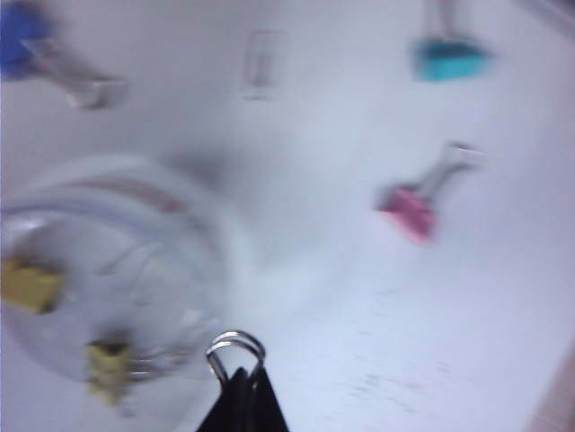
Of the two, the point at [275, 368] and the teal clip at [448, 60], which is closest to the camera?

the teal clip at [448, 60]

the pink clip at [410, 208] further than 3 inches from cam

yes

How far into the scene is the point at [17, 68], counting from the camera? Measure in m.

0.159 metres

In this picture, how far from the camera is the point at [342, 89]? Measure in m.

0.181 metres

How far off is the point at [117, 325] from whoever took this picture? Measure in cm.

18.8 centimetres

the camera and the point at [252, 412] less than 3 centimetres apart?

no

